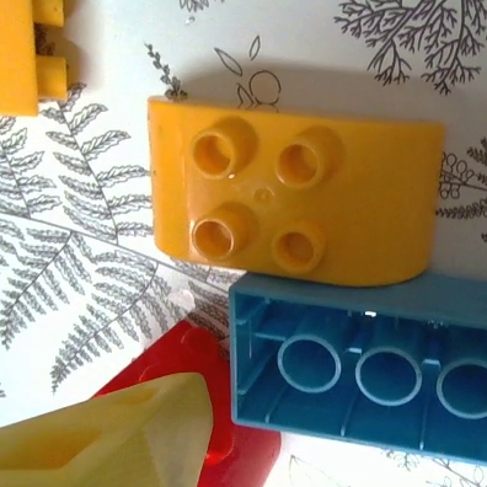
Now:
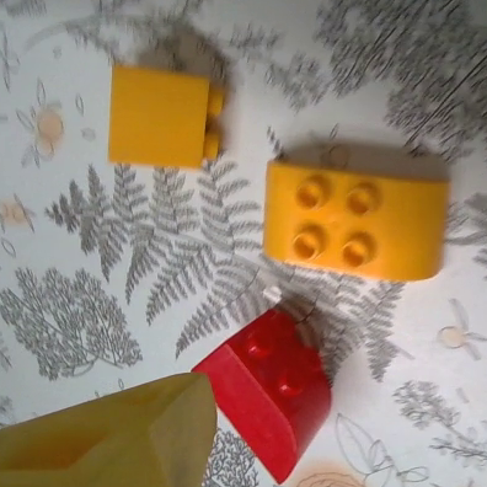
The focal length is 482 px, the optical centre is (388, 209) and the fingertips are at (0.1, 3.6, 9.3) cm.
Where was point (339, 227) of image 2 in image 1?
[271, 204]
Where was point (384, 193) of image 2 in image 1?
[340, 146]
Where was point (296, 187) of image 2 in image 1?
[199, 141]
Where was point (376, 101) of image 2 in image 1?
out of view
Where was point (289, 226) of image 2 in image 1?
[190, 205]
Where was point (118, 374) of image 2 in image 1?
out of view
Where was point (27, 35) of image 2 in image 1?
out of view
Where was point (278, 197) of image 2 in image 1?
[170, 158]
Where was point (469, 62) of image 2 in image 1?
out of view
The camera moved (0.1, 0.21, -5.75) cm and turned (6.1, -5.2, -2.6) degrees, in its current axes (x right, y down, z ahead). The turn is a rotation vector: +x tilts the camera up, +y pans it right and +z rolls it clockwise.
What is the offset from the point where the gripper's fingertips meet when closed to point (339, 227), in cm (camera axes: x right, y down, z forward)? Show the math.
Match in image 1: (271, 204)
Lens distortion: small
Corrected for the turn = (271, 204) rotated by (-6.1, 5.2, 2.6) degrees = (315, 251)
Disparity in x = 315 - 339 = -24 px
Pixels from centre = 315 - 388 = -73 px
Depth = (focal length * move right - pixels from centre * move ahead) / disparity = (482 * 0.1 - (-73) * (-5.75)) / (-24) = (48.2 - 419.75) / (-24) = -371.55 / (-24) = 15.5 cm
Right of the camera = (x - centre x) * depth / focal length = (339 - 388) * 15.5 / 482 = -1.6 cm
Down from the camera = (y - centre y) * depth / focal length = (227 - 209) * 15.5 / 482 = 0.6 cm
From the fingertips = (right, down, depth) - fingertips = (-1.6, 0.6, 15.5) - (0.1, 3.6, 9.3) = (-1.7, -3.0, 6.2) cm
Is that point where the fingertips would close? no
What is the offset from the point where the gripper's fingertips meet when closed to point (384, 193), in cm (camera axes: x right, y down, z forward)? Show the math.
Match in image 1: (340, 146)
Lens distortion: small
Corrected for the turn = (340, 146) rotated by (-6.1, 5.2, 2.6) degrees = (386, 197)
Disparity in y = 197 - 193 = 4 px, too small to triangulate
Depth by eye ~ 14.4 cm
Right of the camera = (x - centre x) * depth / focal length = (384 - 388) * 14.4 / 482 = -0.1 cm
Down from the camera = (y - centre y) * depth / focal length = (193 - 209) * 14.4 / 482 = -0.5 cm
From the fingertips = (right, down, depth) - fingertips = (-0.1, -0.5, 14.4) - (0.1, 3.6, 9.3) = (-0.2, -4.1, 5.1) cm
Is that point where the fingertips would close? no
